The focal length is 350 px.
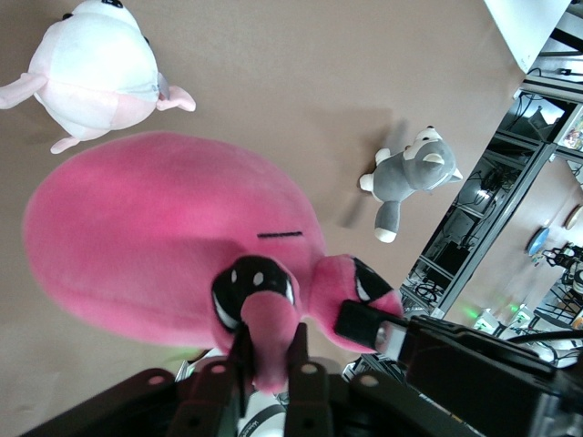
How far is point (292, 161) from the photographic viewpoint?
680 millimetres

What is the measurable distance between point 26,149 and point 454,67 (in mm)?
869

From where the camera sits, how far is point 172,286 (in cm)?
18.9

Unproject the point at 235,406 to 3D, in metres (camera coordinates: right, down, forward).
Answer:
(-0.019, 0.061, 0.116)

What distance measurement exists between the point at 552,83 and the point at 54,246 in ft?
4.812

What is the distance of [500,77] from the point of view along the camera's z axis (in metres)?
0.992

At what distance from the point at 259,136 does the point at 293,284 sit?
46.9 cm

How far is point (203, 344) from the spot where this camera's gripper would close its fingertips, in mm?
46

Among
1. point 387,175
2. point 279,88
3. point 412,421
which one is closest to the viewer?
point 412,421

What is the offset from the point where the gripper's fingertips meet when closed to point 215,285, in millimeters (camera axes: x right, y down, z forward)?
(-28, -31, 9)

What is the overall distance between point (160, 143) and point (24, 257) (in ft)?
1.297

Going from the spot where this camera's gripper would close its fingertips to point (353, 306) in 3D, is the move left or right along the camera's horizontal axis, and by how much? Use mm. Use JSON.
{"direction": "right", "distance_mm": 50}

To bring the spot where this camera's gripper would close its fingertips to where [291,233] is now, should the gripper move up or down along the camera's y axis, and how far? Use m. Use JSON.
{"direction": "up", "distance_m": 0.056}

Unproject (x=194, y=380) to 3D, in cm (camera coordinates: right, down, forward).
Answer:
(-3.3, 5.2, 11.6)

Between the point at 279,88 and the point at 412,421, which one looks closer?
the point at 412,421

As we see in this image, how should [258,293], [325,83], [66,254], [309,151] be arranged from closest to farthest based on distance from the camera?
[258,293] → [66,254] → [325,83] → [309,151]

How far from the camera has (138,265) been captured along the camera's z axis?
19.0 cm

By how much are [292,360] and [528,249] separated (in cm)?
240.6

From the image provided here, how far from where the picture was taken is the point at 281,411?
0.650m

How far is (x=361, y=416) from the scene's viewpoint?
0.346 ft

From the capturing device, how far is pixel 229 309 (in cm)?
16.4

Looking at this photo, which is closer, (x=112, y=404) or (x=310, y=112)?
(x=112, y=404)

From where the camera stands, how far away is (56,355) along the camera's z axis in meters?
0.576

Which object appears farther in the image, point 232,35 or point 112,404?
point 232,35

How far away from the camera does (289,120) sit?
2.063 ft

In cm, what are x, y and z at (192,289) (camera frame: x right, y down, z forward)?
(-5.4, 3.6, 18.9)

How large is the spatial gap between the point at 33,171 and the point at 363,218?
0.700 m
